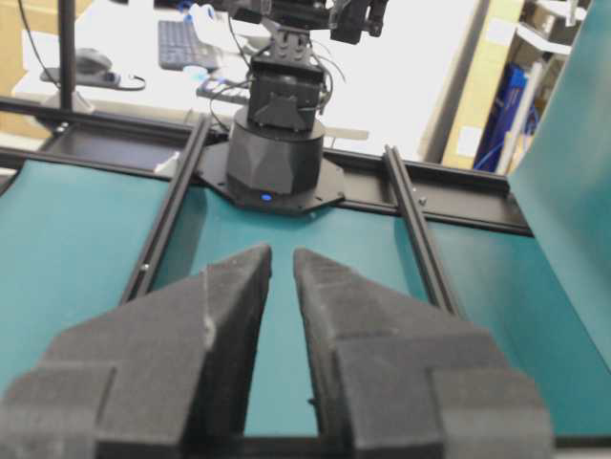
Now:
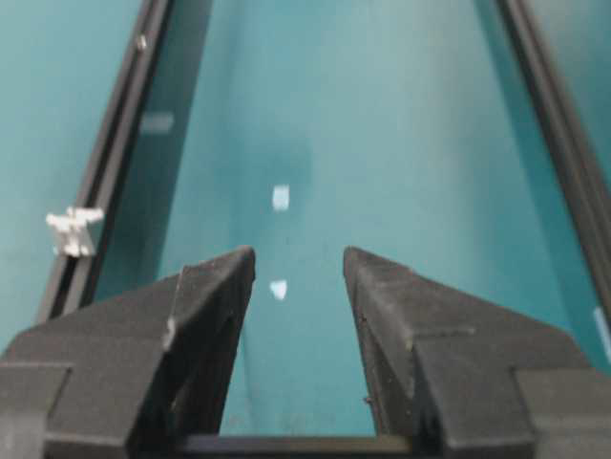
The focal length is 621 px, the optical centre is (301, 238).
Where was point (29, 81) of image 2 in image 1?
[44, 288]
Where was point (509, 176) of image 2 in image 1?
hidden
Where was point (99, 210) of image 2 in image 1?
hidden
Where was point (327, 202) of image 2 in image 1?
[273, 394]
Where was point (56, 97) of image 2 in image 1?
[64, 301]
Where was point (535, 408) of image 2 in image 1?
on the gripper
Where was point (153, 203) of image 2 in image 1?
hidden
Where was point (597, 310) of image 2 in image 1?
out of view
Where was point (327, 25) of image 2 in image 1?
[280, 265]
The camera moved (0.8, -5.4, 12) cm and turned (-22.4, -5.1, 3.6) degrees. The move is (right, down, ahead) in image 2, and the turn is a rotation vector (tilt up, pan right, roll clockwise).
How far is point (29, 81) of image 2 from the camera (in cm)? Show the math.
In image 1: (44, 288)
Lens distortion: small
Corrected for the turn = (44, 288) rotated by (22.4, 5.1, -3.6) degrees = (94, 56)
Parallax in x = 94 − 29 = 65 px
Pixels from centre = 94 − 301 = -207 px
Depth = (focal length × move right − pixels from centre × move ahead) / parallax = (621 × 0.8 − (-207) × 12) / 65 = (496.8 − (-2484)) / 65 = 2980.8 / 65 = 45.9 cm
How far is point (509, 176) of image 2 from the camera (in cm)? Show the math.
In image 1: hidden, so can't triangulate
Estimated depth ≈ 44.0 cm
